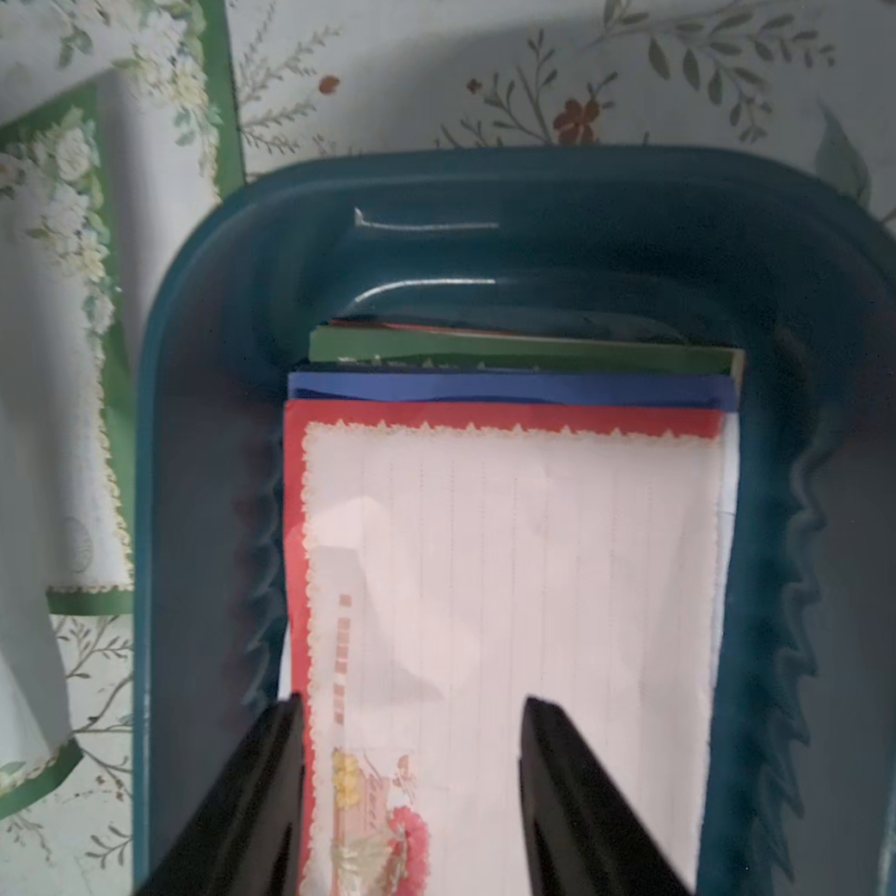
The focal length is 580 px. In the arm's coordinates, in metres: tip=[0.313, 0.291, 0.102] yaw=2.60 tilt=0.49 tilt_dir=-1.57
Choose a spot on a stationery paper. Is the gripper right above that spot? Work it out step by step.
Stationery paper: at (505, 578)
Where the gripper would land: (491, 579)
Gap right in the picture: about 0.004 m
Gap up in the picture: about 0.001 m
Picture right, in the arm's axes = (cos(yaw), sin(yaw)) = (cos(2.60), sin(2.60)) = (-0.857, 0.516)
Picture up, in the arm's axes = (-sin(yaw), cos(yaw)) = (-0.516, -0.857)
Move = gap right * picture right + gap up * picture up = 0.004 * (-0.857, 0.516) + 0.001 * (-0.516, -0.857) = (-0.004, 0.001) m
Goal = tip + move = (0.313, 0.291) + (-0.004, 0.001) = (0.309, 0.292) m
Distance to move = sqrt((-0.004)^2 + 0.001^2) = 0.004 m
Lined up (within 0.02 m)? 0.004 < 0.02, so yes
